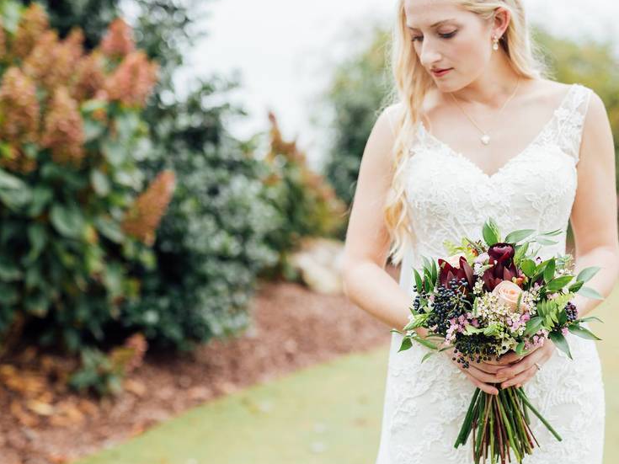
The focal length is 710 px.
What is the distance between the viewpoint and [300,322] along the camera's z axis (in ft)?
25.5

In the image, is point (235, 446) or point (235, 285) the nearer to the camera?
point (235, 446)

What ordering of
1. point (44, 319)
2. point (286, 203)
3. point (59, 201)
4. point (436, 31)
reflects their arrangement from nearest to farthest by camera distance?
1. point (436, 31)
2. point (59, 201)
3. point (44, 319)
4. point (286, 203)

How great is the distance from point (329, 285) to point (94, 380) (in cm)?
447

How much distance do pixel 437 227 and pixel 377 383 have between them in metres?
4.28

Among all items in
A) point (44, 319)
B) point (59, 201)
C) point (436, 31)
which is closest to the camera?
point (436, 31)

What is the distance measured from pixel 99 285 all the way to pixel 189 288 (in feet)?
2.90

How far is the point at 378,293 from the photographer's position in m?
2.20

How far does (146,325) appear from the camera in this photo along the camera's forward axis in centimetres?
565

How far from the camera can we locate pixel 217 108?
5.94 m

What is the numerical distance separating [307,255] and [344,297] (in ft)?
3.12

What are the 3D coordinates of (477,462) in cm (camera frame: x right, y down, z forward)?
(49, 67, 206)

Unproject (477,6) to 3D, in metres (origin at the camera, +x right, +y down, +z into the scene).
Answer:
(0.51, -0.69, 2.16)

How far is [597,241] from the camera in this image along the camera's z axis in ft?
7.49

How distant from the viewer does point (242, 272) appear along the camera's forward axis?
6193 millimetres

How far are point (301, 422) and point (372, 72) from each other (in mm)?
7768

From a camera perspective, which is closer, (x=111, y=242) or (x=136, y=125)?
(x=136, y=125)

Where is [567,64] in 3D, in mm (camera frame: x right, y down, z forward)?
(6149, -3998, 16826)

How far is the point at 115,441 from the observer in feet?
15.5

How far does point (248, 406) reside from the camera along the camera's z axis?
18.2ft

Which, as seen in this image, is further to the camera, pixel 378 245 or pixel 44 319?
pixel 44 319

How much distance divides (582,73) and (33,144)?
54.6 feet

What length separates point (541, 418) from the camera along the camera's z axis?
201 centimetres
